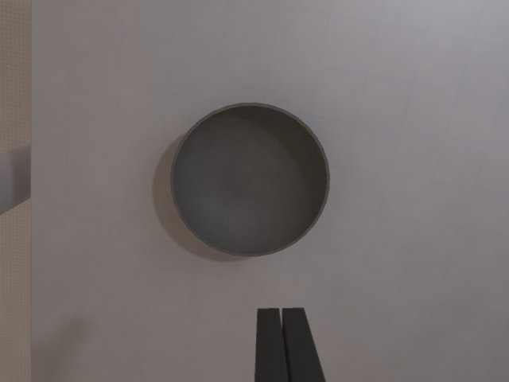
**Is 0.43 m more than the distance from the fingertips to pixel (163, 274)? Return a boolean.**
True

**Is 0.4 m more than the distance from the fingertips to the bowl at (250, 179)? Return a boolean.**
True

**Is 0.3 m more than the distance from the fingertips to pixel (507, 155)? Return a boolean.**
False

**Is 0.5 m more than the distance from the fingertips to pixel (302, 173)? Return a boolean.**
True

